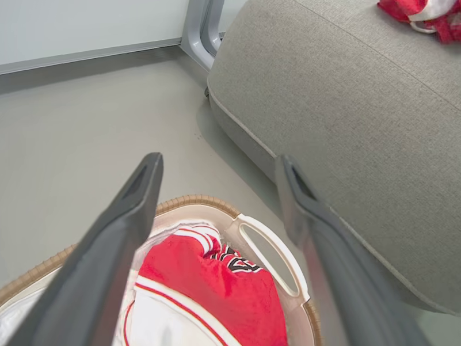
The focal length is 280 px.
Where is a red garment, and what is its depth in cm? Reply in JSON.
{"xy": [195, 272], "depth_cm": 30.6}
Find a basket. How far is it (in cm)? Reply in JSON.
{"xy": [190, 207], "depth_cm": 37.1}
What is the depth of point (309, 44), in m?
0.40
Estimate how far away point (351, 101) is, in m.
0.38
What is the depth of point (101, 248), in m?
0.07
